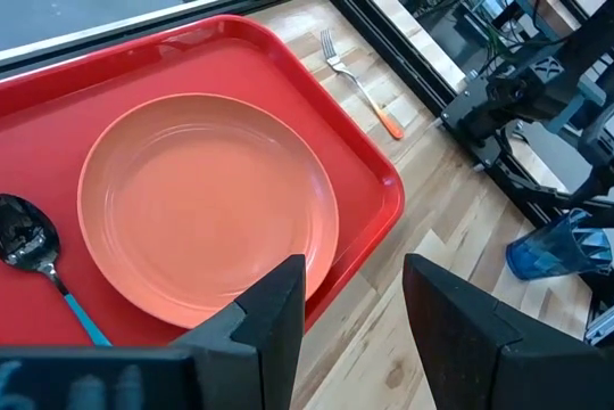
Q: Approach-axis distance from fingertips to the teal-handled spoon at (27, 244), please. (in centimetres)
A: Counting only the direction the gripper points, the teal-handled spoon at (27, 244) is ahead of the jaw tips by 16.1 cm.
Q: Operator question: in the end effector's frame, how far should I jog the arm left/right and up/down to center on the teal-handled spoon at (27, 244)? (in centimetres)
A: Aligning the claw with the teal-handled spoon at (27, 244) in the gripper's own frame takes 24.4 cm to the left and 6.9 cm down.
